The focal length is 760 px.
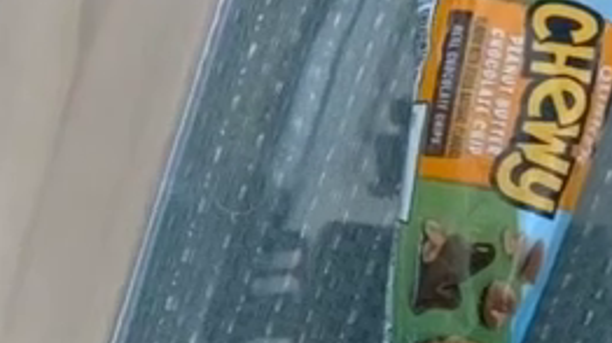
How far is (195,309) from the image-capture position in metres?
0.150

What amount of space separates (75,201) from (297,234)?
0.045 meters

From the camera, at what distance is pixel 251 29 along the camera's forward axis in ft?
0.490

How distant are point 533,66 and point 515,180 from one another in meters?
0.017

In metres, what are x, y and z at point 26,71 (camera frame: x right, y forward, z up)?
(-0.055, 0.157, 0.019)

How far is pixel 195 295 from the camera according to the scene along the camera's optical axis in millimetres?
150

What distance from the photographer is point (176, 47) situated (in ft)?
0.498

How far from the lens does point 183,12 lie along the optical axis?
0.498ft

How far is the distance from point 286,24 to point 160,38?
0.025 meters

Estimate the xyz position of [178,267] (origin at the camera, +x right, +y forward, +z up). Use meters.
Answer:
(-0.025, 0.151, -0.019)

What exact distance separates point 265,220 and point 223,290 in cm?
1.6

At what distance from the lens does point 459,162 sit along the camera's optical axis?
0.111 meters

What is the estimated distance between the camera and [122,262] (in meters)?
0.153

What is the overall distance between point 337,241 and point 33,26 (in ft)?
0.241

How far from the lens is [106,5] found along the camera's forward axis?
155 millimetres

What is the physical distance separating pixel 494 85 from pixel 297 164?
0.155 ft

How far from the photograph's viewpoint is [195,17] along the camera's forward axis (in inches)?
5.95

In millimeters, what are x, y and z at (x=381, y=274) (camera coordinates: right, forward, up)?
(15, 143, -20)
